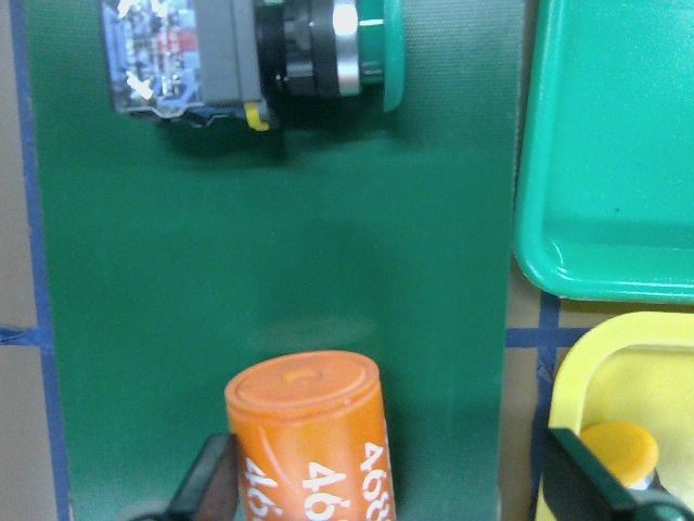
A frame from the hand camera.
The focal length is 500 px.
> Sweeping your eyes right to left across the picture, which one do you see second, the orange cylinder seen at <307, 420> or the yellow button seen at <625, 447>? Answer in JSON.
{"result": "the orange cylinder"}
> To slide the yellow button seen at <625, 447> to the horizontal centre of the photo, which way should it move, left or right? Answer in JSON.
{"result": "left"}
